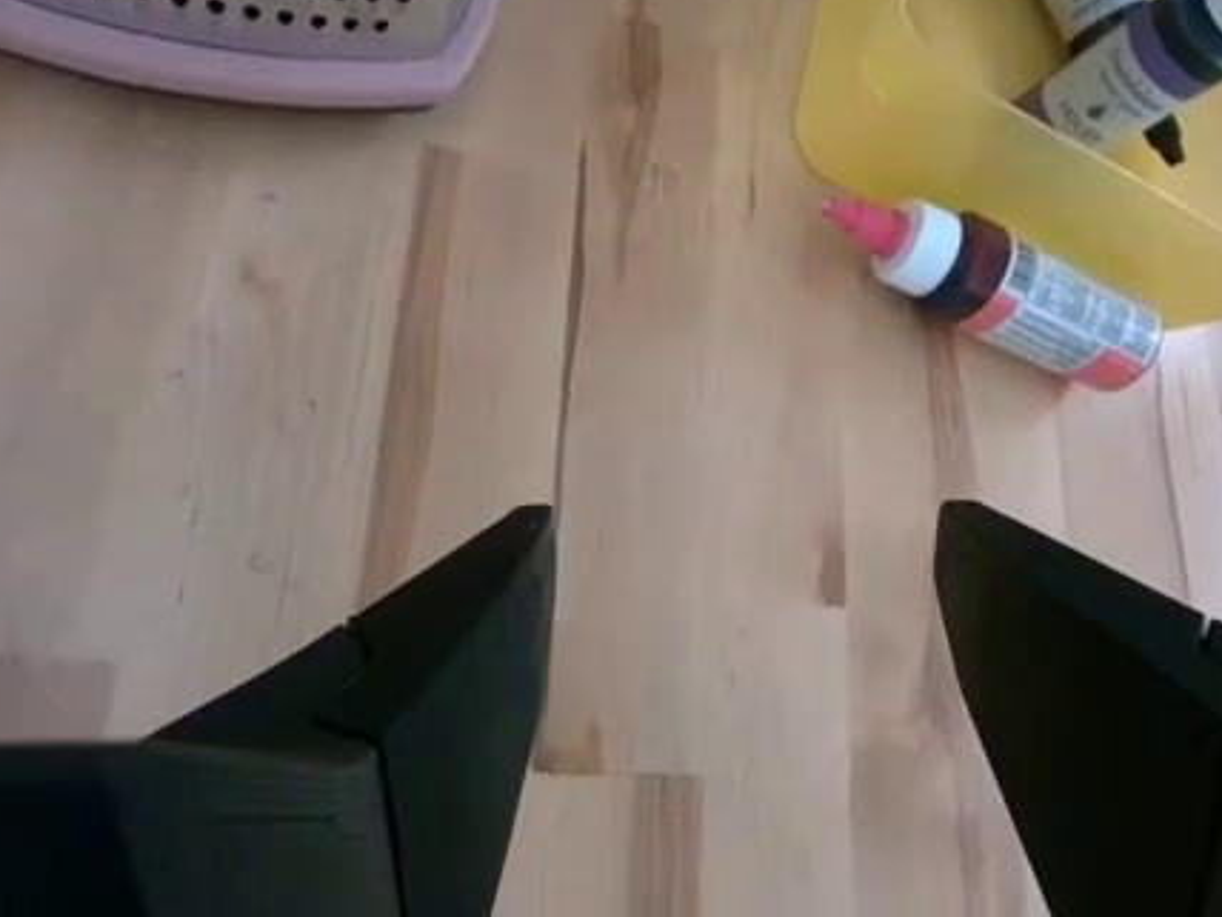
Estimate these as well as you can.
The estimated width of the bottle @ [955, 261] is 0.029 m.
